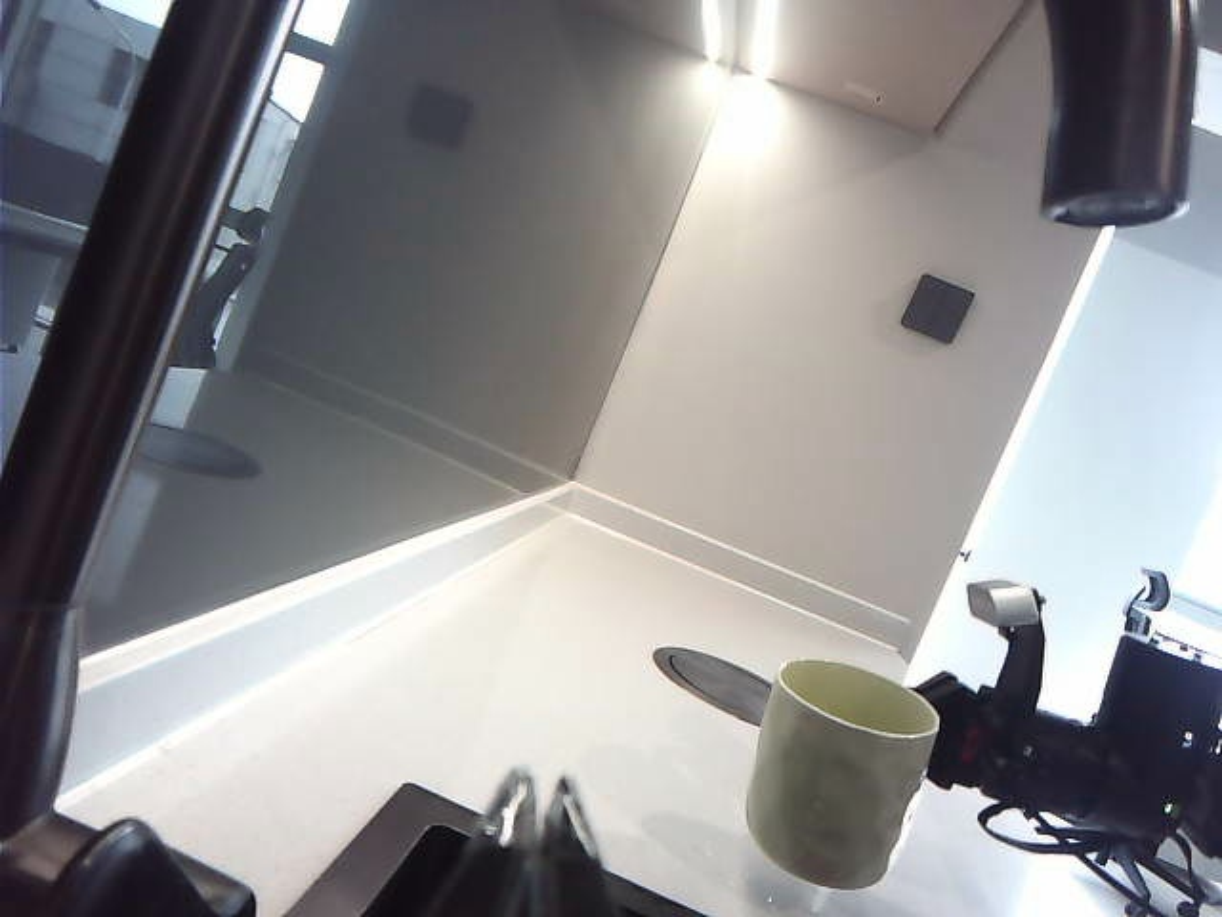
1. What's the depth of the mug in this frame in centimetres?
44.2
2. So how long's the mug in centimetres?
12.4
